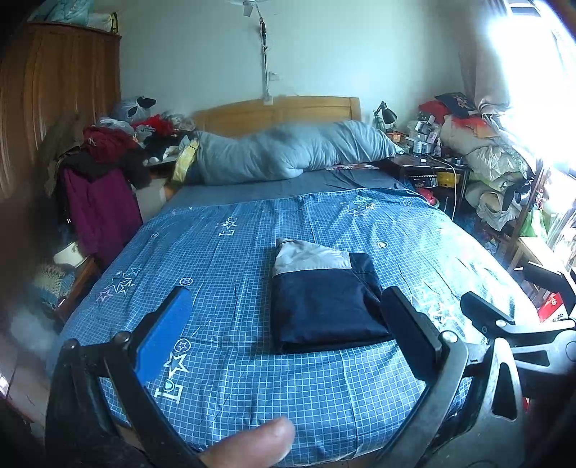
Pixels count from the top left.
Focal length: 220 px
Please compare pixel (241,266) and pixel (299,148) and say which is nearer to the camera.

Pixel (241,266)

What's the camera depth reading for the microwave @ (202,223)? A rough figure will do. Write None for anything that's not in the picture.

None

